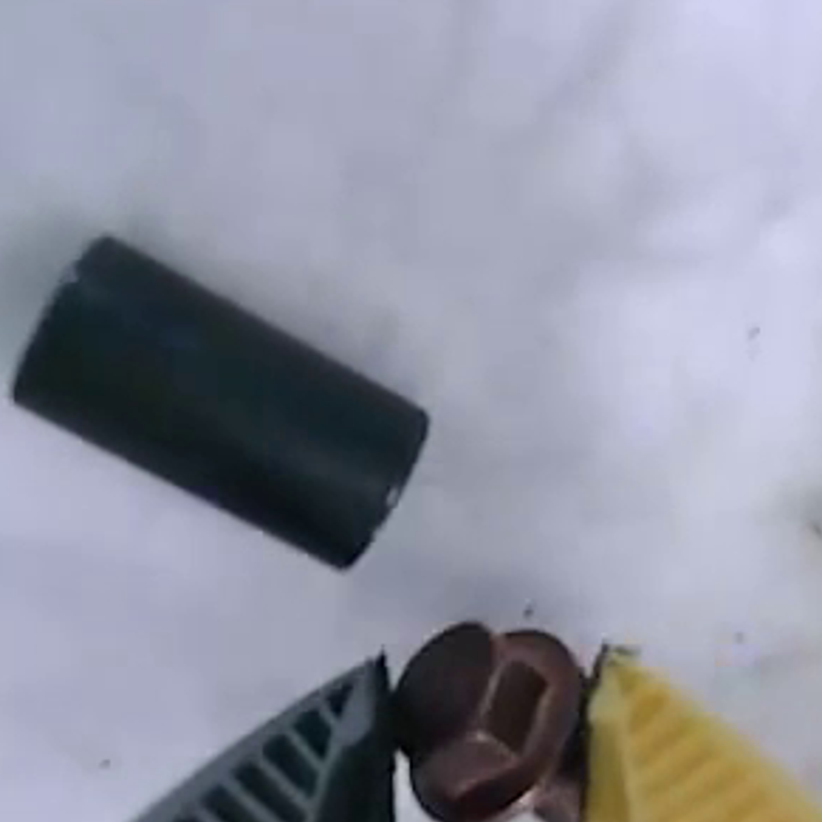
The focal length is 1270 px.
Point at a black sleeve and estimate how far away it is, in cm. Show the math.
Location: (221, 396)
Edges: (47, 310), (398, 499)
Size in the image = sqrt((398 - 47)^2 + (499 - 310)^2) = 399 px
Real size: about 3.5 cm
Depth = focal length * real size / size in the image = 1270 * 3.5 / 399 = 11.1 cm
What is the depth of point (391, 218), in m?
0.123
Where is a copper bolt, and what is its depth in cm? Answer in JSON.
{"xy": [490, 721], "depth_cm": 11.8}
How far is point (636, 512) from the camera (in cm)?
13.7
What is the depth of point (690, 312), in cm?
12.7
